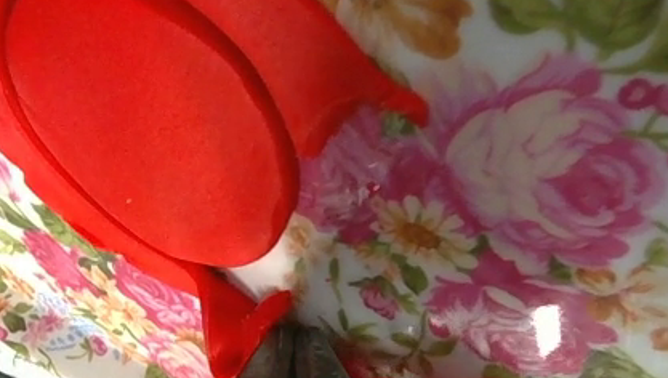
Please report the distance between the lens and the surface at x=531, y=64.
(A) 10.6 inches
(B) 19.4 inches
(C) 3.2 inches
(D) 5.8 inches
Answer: (C) 3.2 inches
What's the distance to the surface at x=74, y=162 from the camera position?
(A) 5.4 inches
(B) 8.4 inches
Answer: (A) 5.4 inches
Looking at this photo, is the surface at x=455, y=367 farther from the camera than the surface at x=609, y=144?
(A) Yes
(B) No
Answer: (A) Yes
